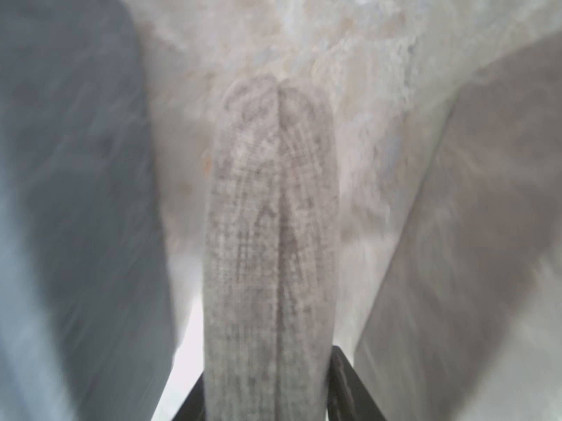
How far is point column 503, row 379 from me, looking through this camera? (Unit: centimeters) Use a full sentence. Along the camera's viewing axis, point column 503, row 379 is 6.9 centimeters out.
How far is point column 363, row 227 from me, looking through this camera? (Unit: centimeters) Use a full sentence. Along the camera's viewing axis, point column 363, row 227 is 12.8 centimeters out.
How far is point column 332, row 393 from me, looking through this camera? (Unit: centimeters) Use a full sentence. Along the camera's viewing axis, point column 332, row 393 is 6.5 centimeters out.
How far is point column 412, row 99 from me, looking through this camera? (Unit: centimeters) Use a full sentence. Along the camera's viewing axis, point column 412, row 99 is 11.7 centimeters out.
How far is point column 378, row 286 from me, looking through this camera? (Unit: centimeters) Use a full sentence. Along the camera's viewing axis, point column 378, row 286 is 13.7 centimeters out.
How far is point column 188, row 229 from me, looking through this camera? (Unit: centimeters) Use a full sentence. Along the camera's viewing axis, point column 188, row 229 is 12.0 centimeters out.
